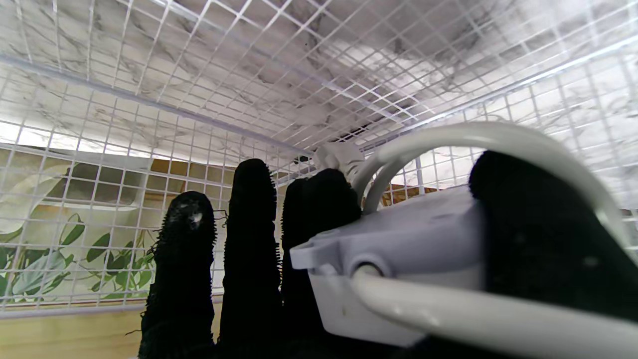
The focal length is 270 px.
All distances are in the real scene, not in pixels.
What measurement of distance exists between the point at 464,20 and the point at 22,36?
27.3 centimetres

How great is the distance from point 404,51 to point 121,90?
222 mm

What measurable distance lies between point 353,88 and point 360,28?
61 mm

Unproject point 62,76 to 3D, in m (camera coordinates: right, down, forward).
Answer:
(-0.186, -0.079, 0.200)

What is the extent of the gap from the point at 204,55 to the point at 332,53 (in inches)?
3.45

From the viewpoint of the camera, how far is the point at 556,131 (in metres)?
0.289

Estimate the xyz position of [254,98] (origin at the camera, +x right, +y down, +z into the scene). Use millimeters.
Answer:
(-50, -73, 236)

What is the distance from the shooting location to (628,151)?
1.102ft

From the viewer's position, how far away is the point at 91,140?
32.0 centimetres

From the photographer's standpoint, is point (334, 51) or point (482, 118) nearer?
point (334, 51)

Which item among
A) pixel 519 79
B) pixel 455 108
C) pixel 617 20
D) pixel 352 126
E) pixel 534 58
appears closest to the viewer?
pixel 617 20

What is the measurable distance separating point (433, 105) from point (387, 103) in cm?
4.2

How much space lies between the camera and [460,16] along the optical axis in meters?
0.155

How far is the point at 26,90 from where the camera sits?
0.735ft

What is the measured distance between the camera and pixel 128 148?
1.125 feet

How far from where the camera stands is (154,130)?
29.7 cm

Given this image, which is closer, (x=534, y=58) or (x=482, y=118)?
(x=534, y=58)

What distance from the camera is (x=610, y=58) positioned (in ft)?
0.599

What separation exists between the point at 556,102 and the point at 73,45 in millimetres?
377

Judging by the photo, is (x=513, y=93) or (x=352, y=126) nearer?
(x=513, y=93)

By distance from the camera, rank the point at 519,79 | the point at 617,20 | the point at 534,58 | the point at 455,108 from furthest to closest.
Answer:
1. the point at 455,108
2. the point at 519,79
3. the point at 534,58
4. the point at 617,20

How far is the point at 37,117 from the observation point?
0.269 m

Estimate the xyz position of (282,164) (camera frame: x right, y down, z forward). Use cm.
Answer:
(-4.3, -2.6, 39.1)
